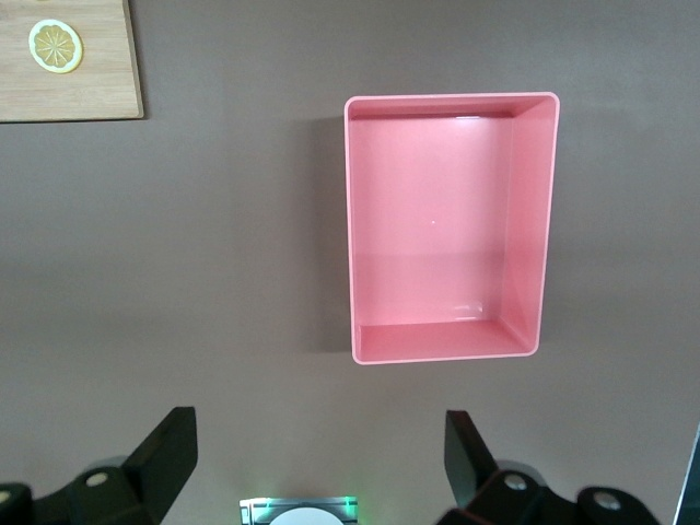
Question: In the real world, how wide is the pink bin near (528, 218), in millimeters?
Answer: 258

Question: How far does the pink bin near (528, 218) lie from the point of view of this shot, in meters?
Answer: 0.545

